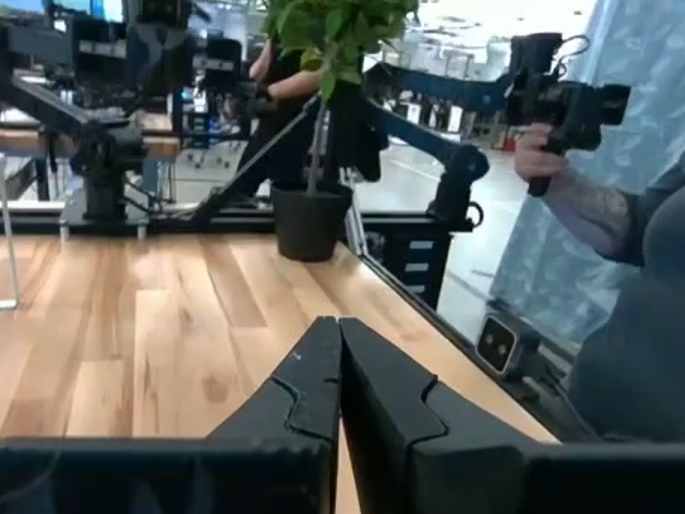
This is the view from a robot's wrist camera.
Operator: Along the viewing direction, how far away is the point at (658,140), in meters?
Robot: Approximately 1.31m
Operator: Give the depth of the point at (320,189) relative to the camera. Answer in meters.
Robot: Approximately 0.72m
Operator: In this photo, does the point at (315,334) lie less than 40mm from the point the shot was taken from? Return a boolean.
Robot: False
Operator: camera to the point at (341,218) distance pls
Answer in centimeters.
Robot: Approximately 69cm
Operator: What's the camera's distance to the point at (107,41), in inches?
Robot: Approximately 21in
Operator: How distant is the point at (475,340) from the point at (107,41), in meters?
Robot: Approximately 0.51m
